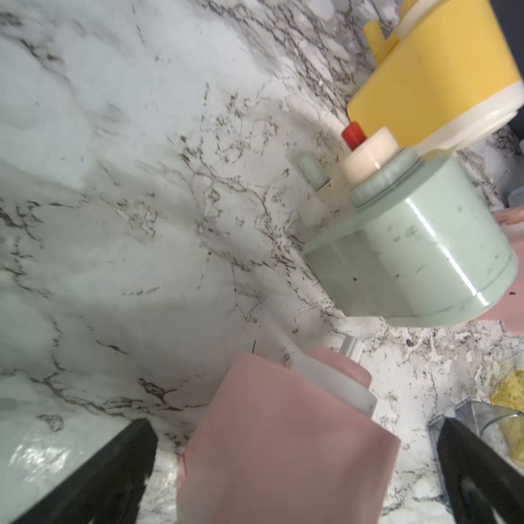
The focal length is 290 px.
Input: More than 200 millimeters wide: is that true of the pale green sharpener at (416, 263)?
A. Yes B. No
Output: B.
